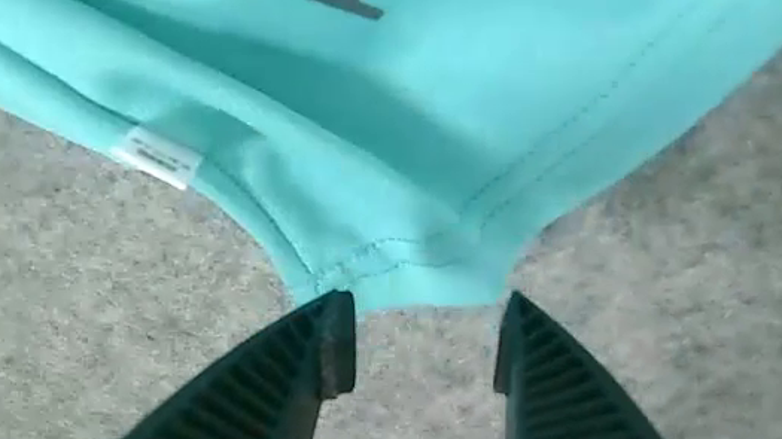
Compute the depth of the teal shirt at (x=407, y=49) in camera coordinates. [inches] 5.9 inches
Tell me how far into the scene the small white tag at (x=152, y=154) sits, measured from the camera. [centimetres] 16.1 centimetres
